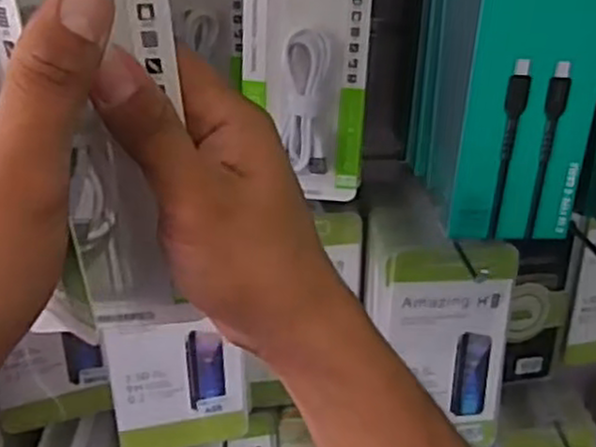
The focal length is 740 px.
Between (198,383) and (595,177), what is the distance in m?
0.31

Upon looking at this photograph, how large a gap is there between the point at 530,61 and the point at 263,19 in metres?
0.18

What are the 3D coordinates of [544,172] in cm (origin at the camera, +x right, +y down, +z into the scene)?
(13.2, -2.7, 38.1)

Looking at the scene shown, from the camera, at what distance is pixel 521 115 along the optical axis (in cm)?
36.5

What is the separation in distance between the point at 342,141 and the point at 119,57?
0.25m

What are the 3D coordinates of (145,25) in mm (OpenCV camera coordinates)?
(-57, -75, 285)

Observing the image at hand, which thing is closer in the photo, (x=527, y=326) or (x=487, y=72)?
(x=487, y=72)

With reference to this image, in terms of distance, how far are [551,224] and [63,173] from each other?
0.871 ft

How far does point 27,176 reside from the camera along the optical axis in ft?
0.74

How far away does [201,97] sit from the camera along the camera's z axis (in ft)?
0.95

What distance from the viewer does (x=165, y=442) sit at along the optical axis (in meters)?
0.56

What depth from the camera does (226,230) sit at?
269mm

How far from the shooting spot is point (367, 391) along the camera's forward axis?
0.30 metres

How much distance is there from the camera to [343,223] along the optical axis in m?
0.55

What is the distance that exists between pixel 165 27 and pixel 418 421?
0.609ft

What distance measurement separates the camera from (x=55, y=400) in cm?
62.0

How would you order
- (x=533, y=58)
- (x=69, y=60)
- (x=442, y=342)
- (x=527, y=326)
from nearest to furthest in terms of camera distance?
1. (x=69, y=60)
2. (x=533, y=58)
3. (x=442, y=342)
4. (x=527, y=326)

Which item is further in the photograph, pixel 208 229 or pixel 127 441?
pixel 127 441

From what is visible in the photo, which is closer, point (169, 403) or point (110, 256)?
point (110, 256)

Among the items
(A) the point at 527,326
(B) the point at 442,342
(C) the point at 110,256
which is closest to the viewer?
(C) the point at 110,256

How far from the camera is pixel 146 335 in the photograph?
0.52 m

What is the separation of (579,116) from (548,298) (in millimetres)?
278

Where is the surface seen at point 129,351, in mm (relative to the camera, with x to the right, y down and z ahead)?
(-111, 86, 518)
